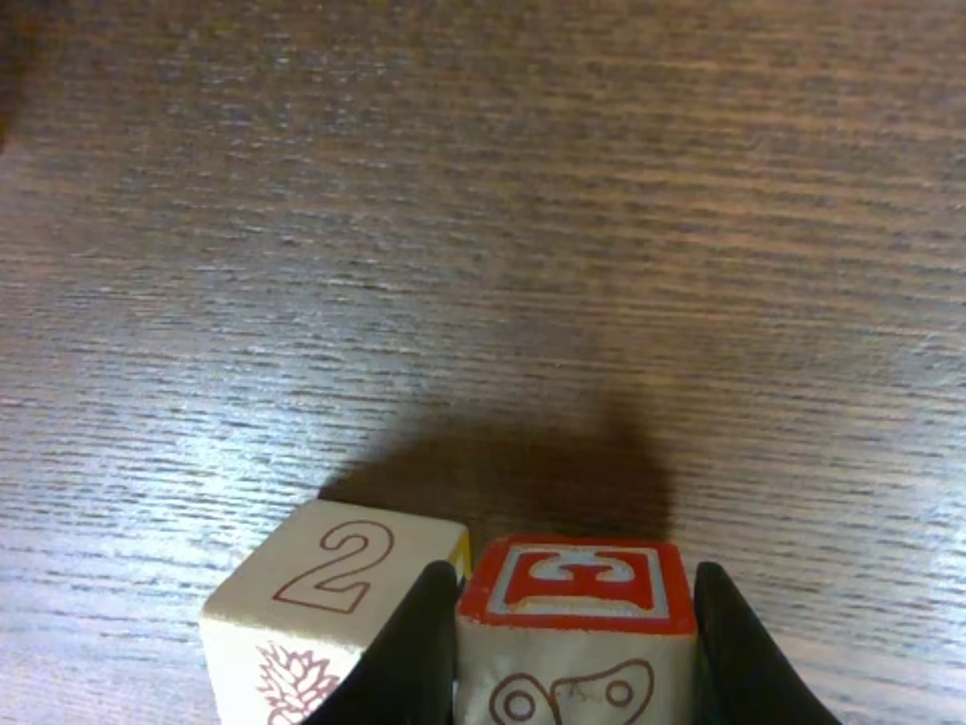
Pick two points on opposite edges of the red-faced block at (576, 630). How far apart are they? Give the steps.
Physical size ~ 2.7 cm
Edge pixels: (459, 630), (695, 630)
Size in pixels = 695 - 459 = 236 px
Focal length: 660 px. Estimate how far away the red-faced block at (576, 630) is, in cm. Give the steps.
Distance = focal length * physical size / size in pixels = 660 * 2.7 / 236 = 7.6 cm
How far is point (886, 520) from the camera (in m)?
0.098
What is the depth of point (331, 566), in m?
0.101
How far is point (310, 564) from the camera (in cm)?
10.1
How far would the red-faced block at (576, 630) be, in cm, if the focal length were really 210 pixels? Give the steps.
Distance = focal length * physical size / size in pixels = 210 * 2.7 / 236 = 2.4 cm
